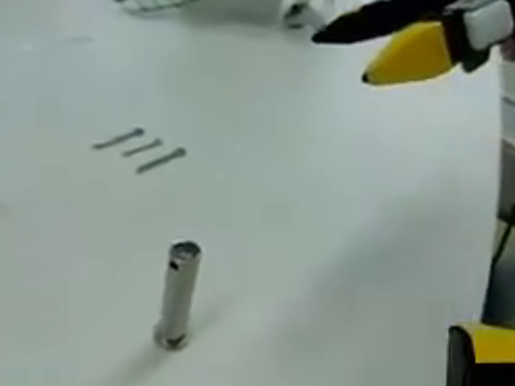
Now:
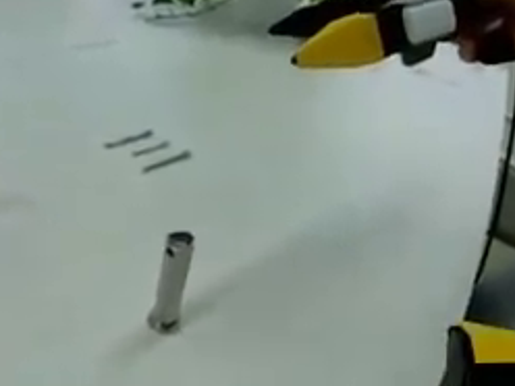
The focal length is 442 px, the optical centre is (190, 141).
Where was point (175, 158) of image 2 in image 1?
[169, 156]
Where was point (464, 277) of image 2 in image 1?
[478, 272]
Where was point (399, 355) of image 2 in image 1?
[419, 355]
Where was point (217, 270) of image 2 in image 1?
[222, 279]
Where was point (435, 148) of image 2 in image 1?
[434, 131]
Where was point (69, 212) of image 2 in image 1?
[60, 222]
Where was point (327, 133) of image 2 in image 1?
[324, 121]
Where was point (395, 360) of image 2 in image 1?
[415, 359]
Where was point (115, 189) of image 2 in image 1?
[107, 194]
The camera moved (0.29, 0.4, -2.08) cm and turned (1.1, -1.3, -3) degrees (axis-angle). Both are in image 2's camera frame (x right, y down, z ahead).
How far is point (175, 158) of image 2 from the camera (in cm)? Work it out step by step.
Match in image 1: (169, 156)
Lens distortion: small
Corrected for the turn = (169, 156) rotated by (-1.1, 1.3, 3) degrees = (178, 164)
Shift in y = 164 - 158 = 6 px, too small to triangulate
Estimated depth: about 39.0 cm
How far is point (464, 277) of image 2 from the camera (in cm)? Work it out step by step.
Match in image 1: (478, 272)
Lens distortion: too large to triangulate
Estimated depth: about 30.3 cm
